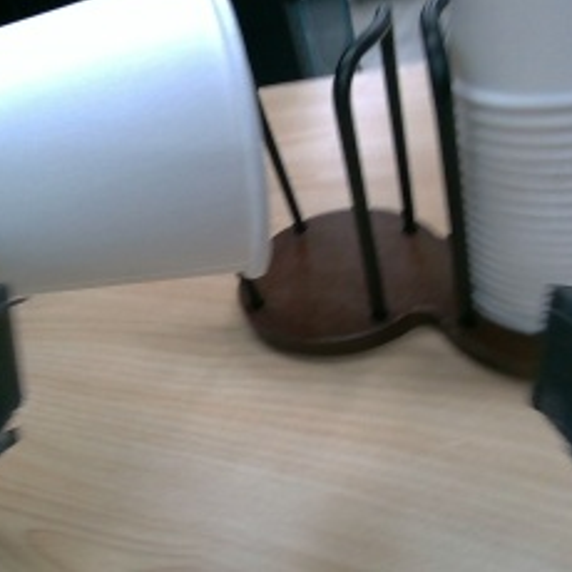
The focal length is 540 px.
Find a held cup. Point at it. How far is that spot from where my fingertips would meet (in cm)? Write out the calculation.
Where the fingertips would meet: pixel (273, 304), depth ≈ 11.2 cm
Held cup: pixel (41, 150), depth ≈ 10.7 cm
Forward = object depth − fingertip depth = 10.7 − 11.2 = -0.5 cm
Right of the fingertips ≈ -4.6 cm
Down from the fingertips ≈ -3.1 cm
Total distance = √(forward² + right² + down²) = √((-0.5)² + (-4.6)² + (-3.1)²) = 5.6 cm
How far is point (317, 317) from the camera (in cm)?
26.2
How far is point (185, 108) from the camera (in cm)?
10.7
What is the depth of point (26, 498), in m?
0.249
